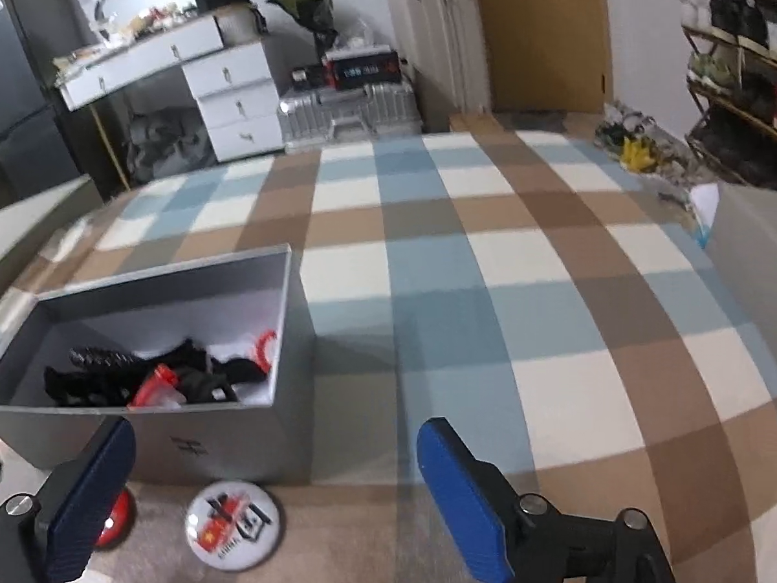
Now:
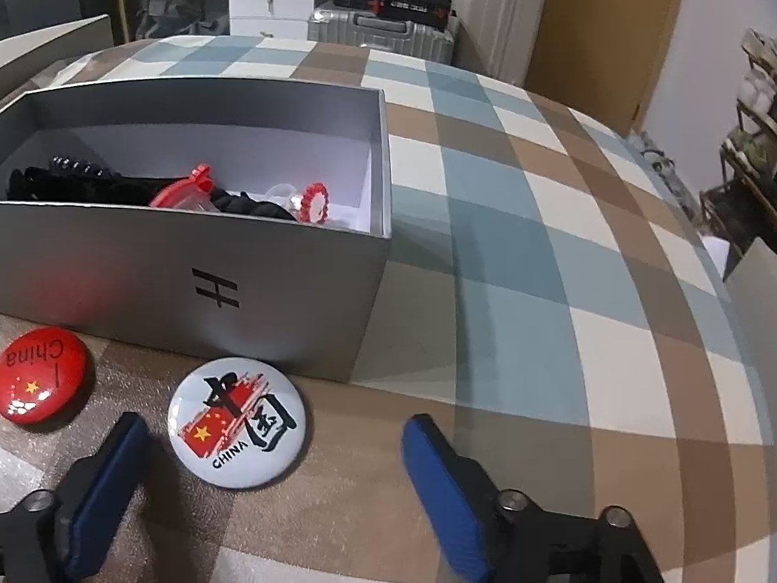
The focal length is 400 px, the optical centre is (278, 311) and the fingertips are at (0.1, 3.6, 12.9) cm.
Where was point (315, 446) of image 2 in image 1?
[289, 533]
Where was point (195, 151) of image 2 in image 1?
[178, 323]
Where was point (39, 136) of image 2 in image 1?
[57, 328]
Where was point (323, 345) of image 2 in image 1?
[280, 465]
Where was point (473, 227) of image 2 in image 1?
[415, 319]
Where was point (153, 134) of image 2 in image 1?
[141, 318]
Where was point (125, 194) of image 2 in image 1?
[128, 379]
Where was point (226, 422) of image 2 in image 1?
[223, 527]
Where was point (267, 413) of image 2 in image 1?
[250, 516]
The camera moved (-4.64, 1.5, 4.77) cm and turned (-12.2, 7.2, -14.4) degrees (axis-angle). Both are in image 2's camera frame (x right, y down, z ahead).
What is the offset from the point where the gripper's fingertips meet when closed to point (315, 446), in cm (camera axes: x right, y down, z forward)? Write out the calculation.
In image 1: (289, 533)
Lens distortion: large, but it has little effect on this depth
With the camera's turn undone = (289, 533) rotated by (12.2, -7.2, 14.4) degrees = (199, 425)
Shift in x = 199 - 315 = -116 px
Pixels from centre = 199 - 278 = -79 px
Depth = (focal length · move right - pixels from centre · move ahead) / shift = (400 · (-4.64) - (-79) · 4.77) / (-116) = (-1856 - (-376.83)) / (-116) = -1479.17 / (-116) = 12.8 cm
Right of the camera ≈ 1.2 cm
Down from the camera ≈ 4.5 cm
Offset = (right, down, depth) - fingertips = (1.2, 4.5, 12.8) - (0.1, 3.6, 12.9) = (1.1, 0.9, -0.1) cm
Would the fingertips close on that exact spot? yes
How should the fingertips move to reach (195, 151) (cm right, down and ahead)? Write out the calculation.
In image 1: (178, 323)
Lens distortion: small
With the camera's turn undone = (178, 323) rotated by (12.2, -7.2, 14.4) degrees = (131, 203)
Shift in x = 131 - 195 = -64 px
Pixels from centre = 131 - 278 = -147 px
Depth = (focal length · move right - pixels from centre · move ahead) / shift = (400 · (-4.64) - (-147) · 4.77) / (-64) = (-1856 - (-701.19)) / (-64) = -1154.81 / (-64) = 18.0 cm
Right of the camera ≈ -4.1 cm
Down from the camera ≈ -7.8 cm
Offset = (right, down, depth) - fingertips = (-4.1, -7.8, 18.0) - (0.1, 3.6, 12.9) = (-4.2, -11.4, 5.1) cm
Would the fingertips close on that exact spot? no
